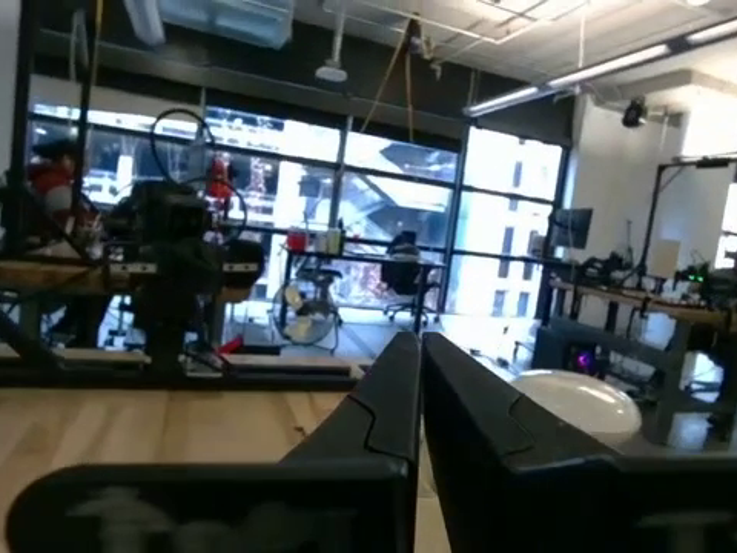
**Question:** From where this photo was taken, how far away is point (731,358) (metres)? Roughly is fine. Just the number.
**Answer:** 3.0

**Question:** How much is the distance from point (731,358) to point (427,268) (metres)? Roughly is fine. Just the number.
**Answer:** 2.5

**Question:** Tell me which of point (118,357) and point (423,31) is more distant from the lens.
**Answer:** point (423,31)

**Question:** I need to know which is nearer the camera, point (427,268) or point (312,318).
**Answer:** point (312,318)

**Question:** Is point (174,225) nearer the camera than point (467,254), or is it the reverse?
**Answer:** point (174,225)

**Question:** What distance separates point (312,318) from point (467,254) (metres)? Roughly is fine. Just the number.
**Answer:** 2.0

